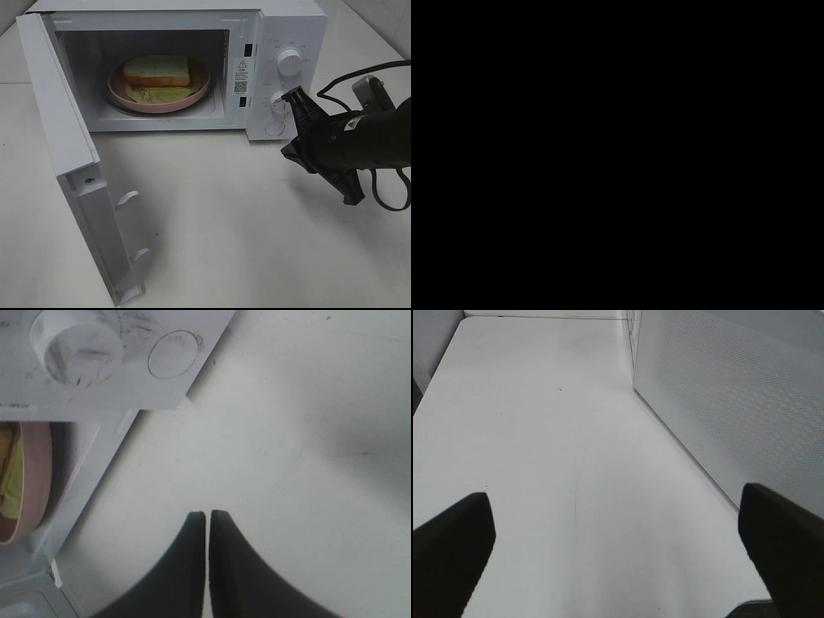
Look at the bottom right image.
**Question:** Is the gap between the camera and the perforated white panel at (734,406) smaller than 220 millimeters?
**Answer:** Nope

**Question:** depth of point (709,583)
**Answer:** About 34.9 centimeters

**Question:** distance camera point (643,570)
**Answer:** About 35.4 centimeters

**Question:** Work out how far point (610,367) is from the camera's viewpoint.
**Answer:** About 58.9 centimeters

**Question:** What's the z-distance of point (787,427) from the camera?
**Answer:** About 29.4 centimeters

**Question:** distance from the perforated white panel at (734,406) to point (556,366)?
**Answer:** About 35.5 centimeters

